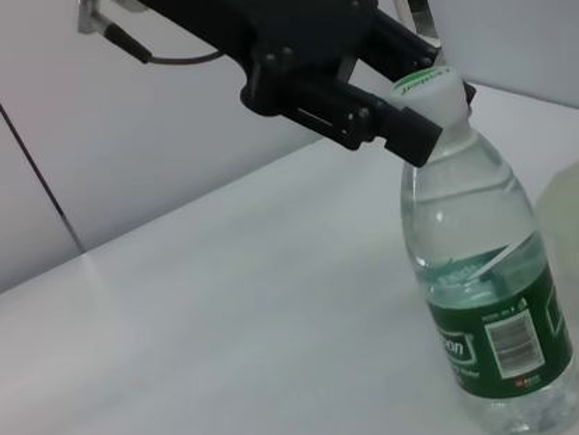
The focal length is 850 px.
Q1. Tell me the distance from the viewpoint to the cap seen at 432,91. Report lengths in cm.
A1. 34.7 centimetres

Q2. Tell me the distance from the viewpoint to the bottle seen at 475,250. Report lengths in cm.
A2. 37.0 centimetres

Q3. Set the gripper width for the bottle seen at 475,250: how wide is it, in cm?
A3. 5.8 centimetres

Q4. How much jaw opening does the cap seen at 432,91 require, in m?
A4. 0.030 metres

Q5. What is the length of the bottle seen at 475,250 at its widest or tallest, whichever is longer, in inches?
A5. 7.2 inches

